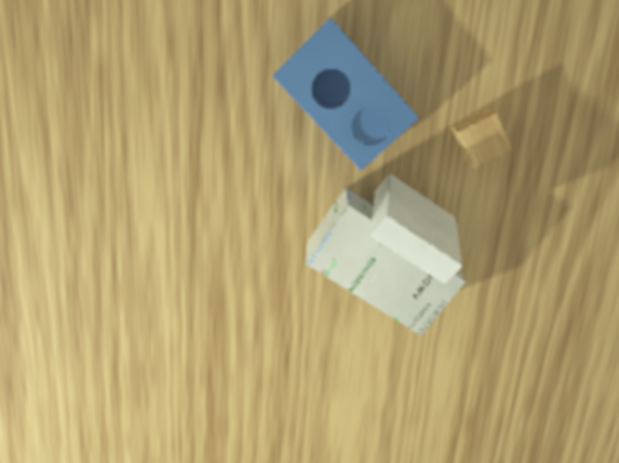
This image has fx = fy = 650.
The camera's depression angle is 71 deg.
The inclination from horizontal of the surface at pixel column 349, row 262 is 0 deg.
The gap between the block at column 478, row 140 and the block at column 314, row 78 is 3 centimeters.
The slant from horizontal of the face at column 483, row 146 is 0 deg.
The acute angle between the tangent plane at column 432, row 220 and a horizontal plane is 79 deg.
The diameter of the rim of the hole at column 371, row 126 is 3 centimeters.
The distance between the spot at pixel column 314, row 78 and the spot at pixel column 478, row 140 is 12 centimeters.
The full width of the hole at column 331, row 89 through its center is 3 centimeters.
